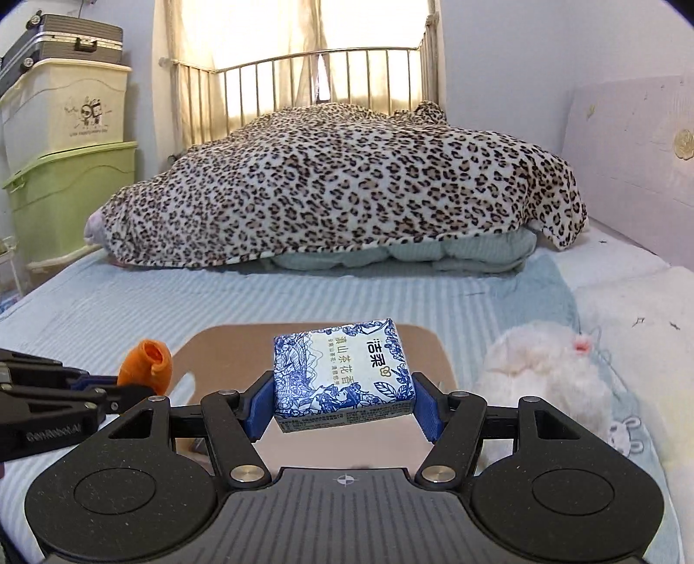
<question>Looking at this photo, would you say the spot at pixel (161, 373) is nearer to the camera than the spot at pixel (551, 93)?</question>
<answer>yes</answer>
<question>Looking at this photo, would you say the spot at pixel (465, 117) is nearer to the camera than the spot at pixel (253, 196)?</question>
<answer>no</answer>
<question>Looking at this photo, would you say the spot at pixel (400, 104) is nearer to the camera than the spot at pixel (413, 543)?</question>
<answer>no</answer>
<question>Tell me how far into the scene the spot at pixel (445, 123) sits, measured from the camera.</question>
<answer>1.151 metres</answer>
